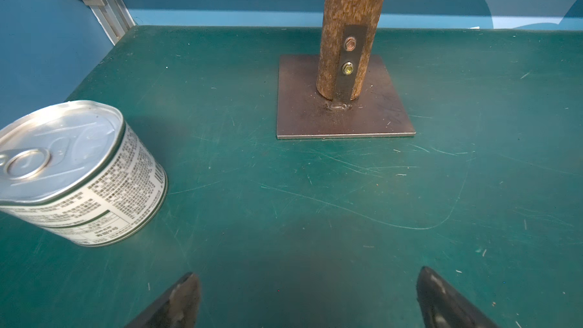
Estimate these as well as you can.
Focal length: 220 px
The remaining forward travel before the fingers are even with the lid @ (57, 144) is 6.5 centimeters.
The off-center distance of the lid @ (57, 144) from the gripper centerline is 16.1 centimeters to the left.
